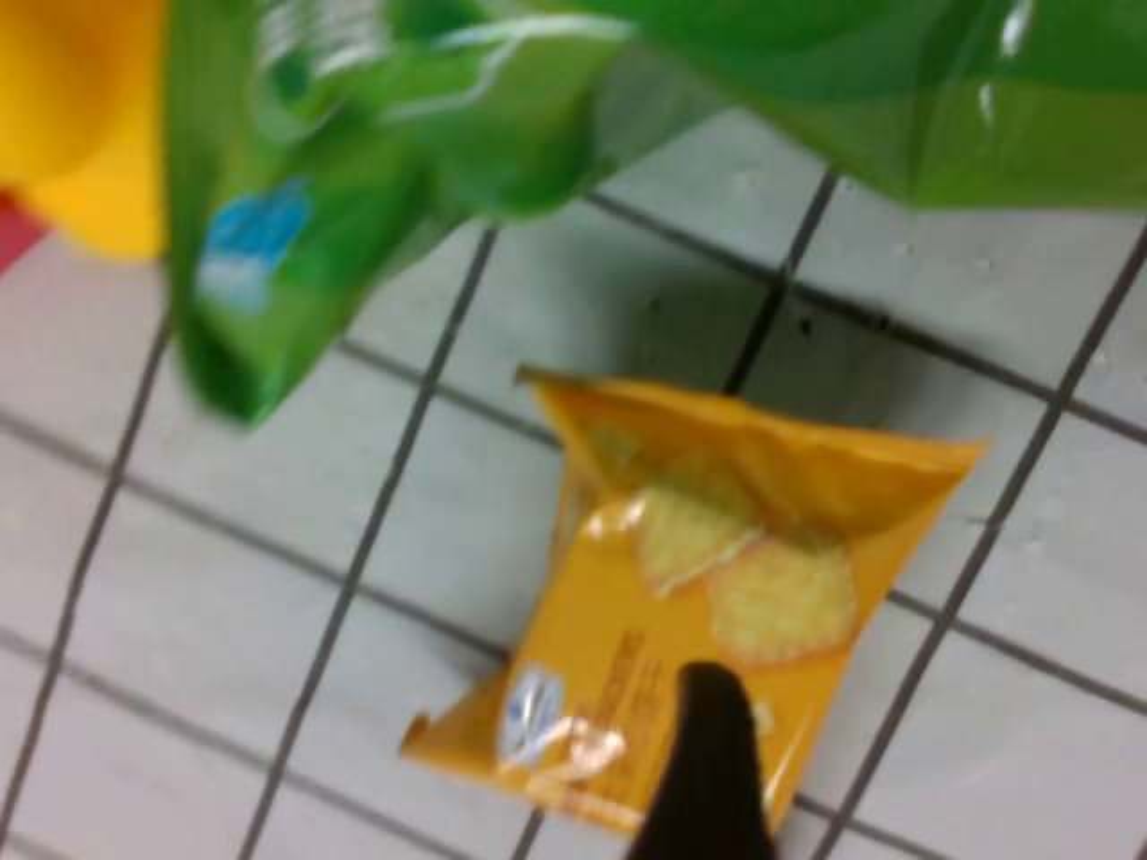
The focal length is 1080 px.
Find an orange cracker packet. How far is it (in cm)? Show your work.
Location: (735, 536)
Edges: (613, 827), (756, 410)
Size in pixels = √((756 − 613)² + (827 − 410)²) = 441 px
True size ≈ 6.8 cm
Distance from the camera = focal length × true size / size in pixels = 1080 × 6.8 / 441 = 16.7 cm
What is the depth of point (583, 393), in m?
0.160
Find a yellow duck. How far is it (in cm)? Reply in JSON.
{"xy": [81, 169], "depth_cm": 16.9}
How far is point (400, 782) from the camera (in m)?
0.198
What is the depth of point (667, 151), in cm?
17.4
